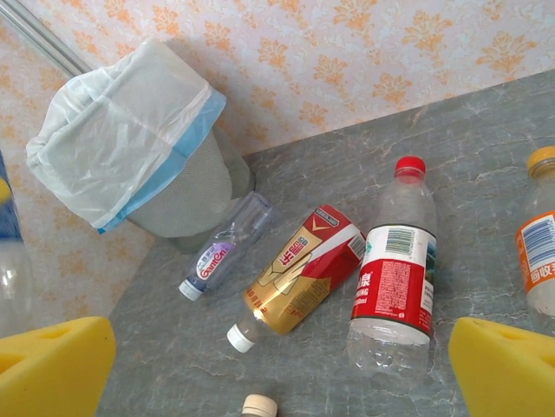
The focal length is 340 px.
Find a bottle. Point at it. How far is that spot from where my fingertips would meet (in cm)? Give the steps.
Where the fingertips would meet: pixel (282, 333), depth ≈ 9.3 cm
Bottle: pixel (388, 339), depth ≈ 25.8 cm
Forward = object depth - fingertip depth = 25.8 - 9.3 = 16.5 cm
Right of the fingertips ≈ 8.2 cm
Down from the fingertips ≈ 6.7 cm
Distance = sqrt(forward^2 + right^2 + down^2) = sqrt(16.5^2 + 8.2^2 + 6.7^2) = 19.6 cm
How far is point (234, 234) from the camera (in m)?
0.496
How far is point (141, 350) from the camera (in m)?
0.524
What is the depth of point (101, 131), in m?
0.411
